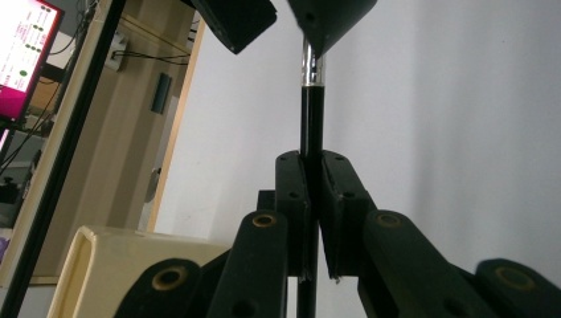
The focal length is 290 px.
The scene depth at pixel column 130, row 164 is 52.8 inches.
The scene depth at pixel column 469, row 104 is 5.5 inches.
The scene depth at pixel column 21, row 96 is 53.3 inches.
The scene depth at pixel column 364, row 101 is 7.4 inches.
The scene depth at pixel column 524, row 259 is 4.3 inches.
The scene depth at pixel column 394, row 32 is 7.2 inches.
The range from the camera to pixel column 512, row 122 is 4.9 inches.
